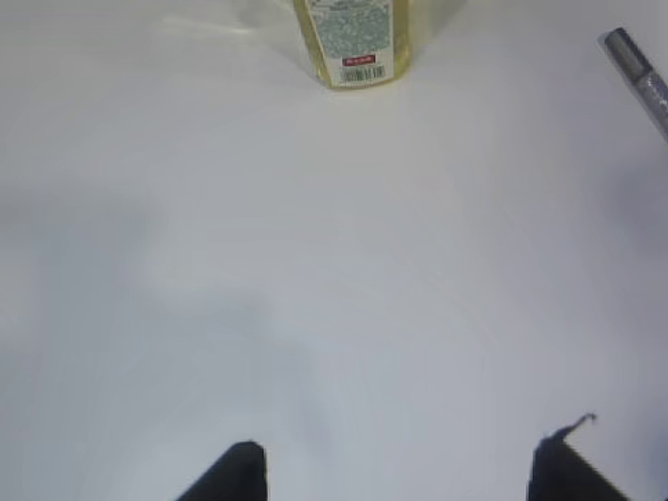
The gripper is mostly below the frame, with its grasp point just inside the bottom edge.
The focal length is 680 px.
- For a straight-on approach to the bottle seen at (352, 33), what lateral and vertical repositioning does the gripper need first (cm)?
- left: 2.0 centimeters and up: 7.9 centimeters
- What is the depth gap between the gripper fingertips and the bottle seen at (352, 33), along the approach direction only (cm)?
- 27.2 centimeters
